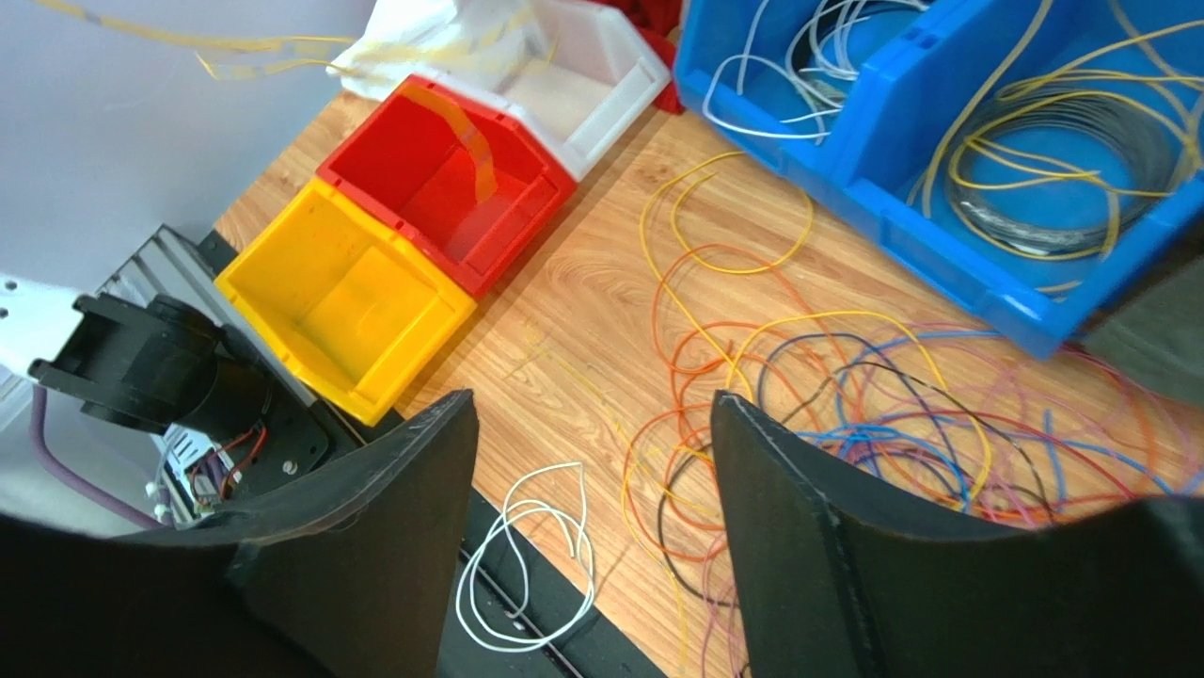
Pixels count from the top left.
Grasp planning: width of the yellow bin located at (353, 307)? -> roughly 12.1 centimetres
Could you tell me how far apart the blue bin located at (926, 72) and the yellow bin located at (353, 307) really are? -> roughly 45.8 centimetres
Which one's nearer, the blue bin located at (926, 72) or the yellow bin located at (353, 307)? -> the blue bin
